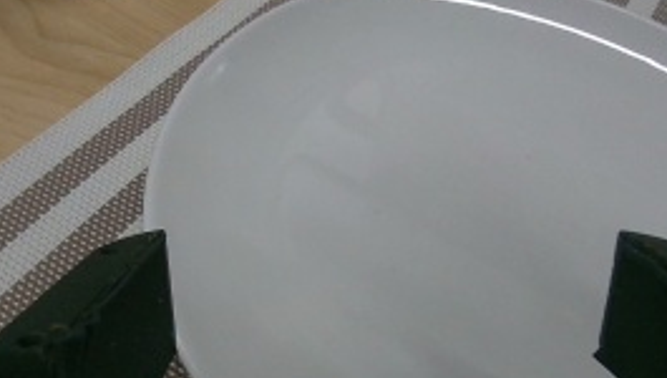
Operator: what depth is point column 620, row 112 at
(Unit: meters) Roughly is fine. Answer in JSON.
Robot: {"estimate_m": 0.19}
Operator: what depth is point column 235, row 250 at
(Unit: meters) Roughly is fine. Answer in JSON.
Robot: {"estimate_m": 0.14}
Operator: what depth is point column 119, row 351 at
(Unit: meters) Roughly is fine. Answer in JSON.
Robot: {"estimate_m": 0.07}
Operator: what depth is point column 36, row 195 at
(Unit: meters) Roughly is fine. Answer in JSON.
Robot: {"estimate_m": 0.16}
